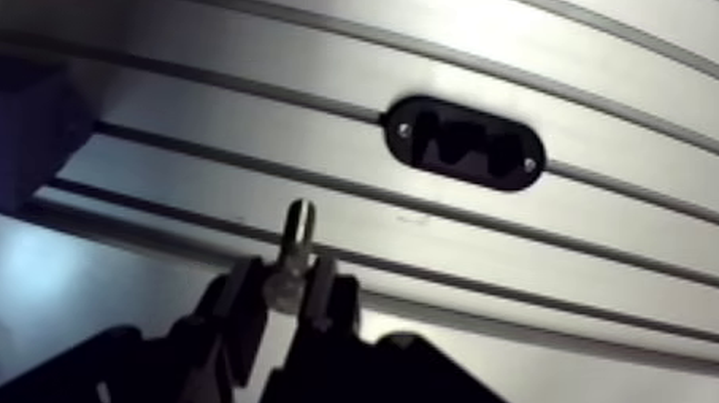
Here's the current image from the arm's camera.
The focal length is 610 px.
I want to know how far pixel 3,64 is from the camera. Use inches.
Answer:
13.5
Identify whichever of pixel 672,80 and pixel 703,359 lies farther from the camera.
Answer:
pixel 703,359
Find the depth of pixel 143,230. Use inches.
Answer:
16.4
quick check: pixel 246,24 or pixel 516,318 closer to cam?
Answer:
pixel 246,24
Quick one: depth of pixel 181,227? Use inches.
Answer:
16.3
